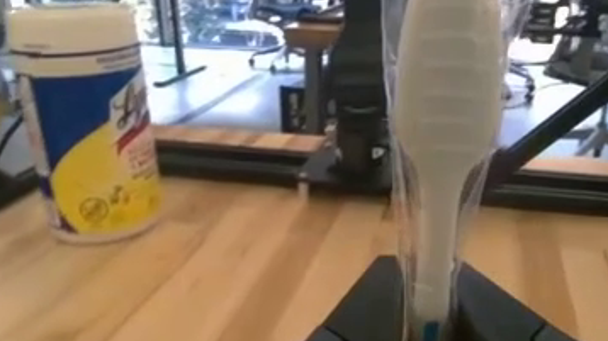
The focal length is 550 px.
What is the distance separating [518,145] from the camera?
0.557m

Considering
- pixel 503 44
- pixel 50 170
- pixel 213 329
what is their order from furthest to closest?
1. pixel 50 170
2. pixel 213 329
3. pixel 503 44

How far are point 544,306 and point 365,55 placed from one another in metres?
0.296

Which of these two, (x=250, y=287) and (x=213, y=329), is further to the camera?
(x=250, y=287)

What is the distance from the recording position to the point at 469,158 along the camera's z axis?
78 mm

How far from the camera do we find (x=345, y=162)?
2.051 feet

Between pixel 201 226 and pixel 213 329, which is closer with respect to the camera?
pixel 213 329

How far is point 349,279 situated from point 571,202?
269 mm

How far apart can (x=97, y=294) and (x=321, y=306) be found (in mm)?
184

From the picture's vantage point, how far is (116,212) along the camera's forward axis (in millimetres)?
531

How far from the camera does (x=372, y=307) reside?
7.9 cm

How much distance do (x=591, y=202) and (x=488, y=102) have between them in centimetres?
55.5

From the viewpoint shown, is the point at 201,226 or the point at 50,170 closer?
the point at 50,170

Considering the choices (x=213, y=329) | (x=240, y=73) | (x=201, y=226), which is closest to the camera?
(x=213, y=329)

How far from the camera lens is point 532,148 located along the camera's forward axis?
0.550m

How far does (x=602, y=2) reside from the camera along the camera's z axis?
155.5 cm

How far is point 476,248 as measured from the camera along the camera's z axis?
50.4cm

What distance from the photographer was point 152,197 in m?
0.554

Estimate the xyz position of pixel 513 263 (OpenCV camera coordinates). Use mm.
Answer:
(189, 84, 475)

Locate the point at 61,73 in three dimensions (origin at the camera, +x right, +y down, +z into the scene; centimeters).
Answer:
(-19.7, -8.0, 47.9)

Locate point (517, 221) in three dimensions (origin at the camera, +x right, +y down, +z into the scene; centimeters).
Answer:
(22.2, 5.3, 55.1)

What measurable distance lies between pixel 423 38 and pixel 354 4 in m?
0.492

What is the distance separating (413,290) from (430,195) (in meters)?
0.016
